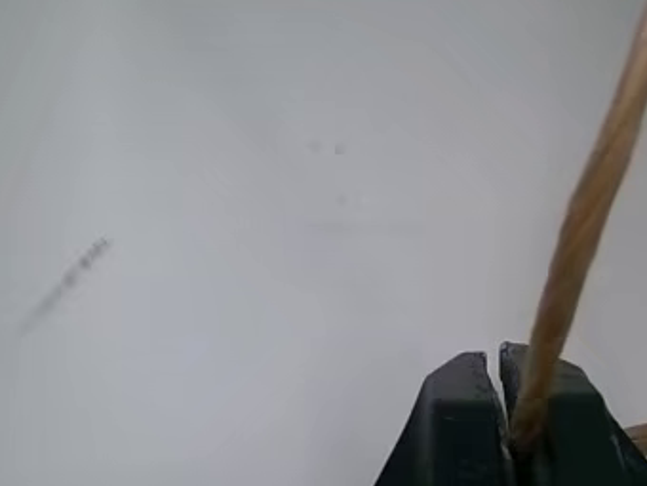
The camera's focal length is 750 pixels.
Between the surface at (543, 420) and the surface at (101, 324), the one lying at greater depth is the surface at (101, 324).
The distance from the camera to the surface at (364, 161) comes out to 5.5 inches.
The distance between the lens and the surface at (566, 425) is 2.7 inches.
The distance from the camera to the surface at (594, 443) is 2.7 inches.
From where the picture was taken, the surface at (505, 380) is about 3.1 inches away.
